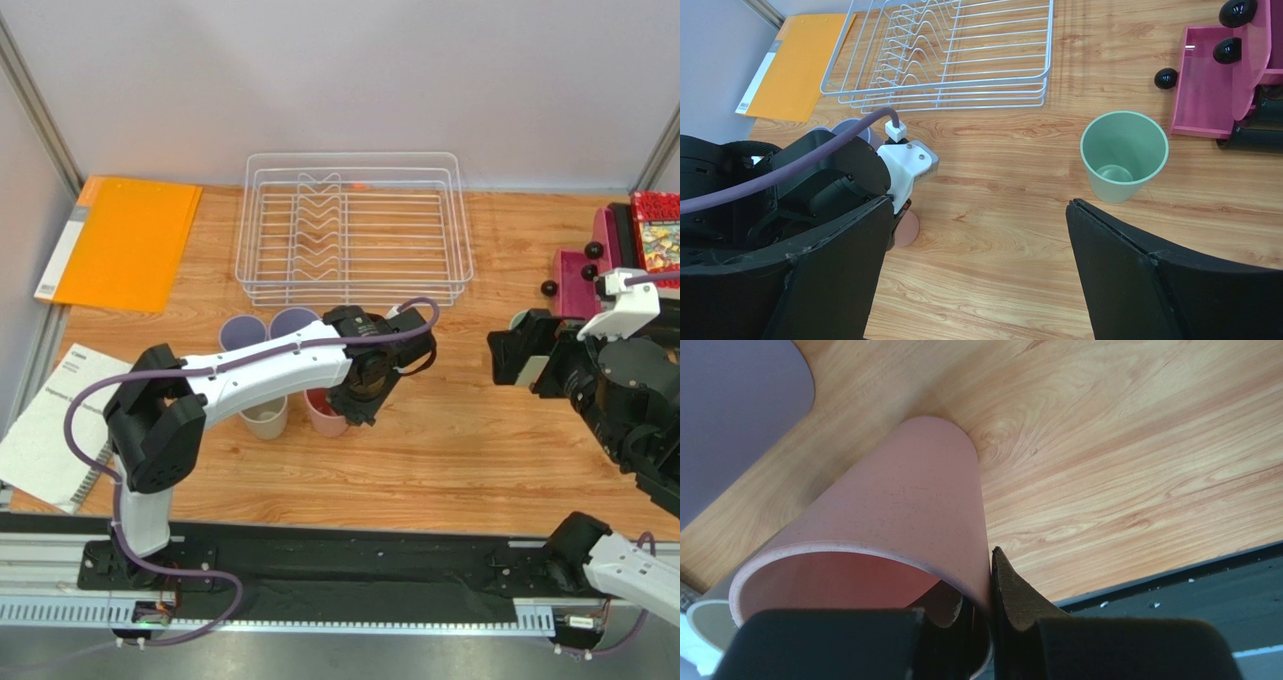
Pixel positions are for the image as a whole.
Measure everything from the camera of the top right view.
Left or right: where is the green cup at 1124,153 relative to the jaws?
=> right
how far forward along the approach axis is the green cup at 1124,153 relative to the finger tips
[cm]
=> 20 cm
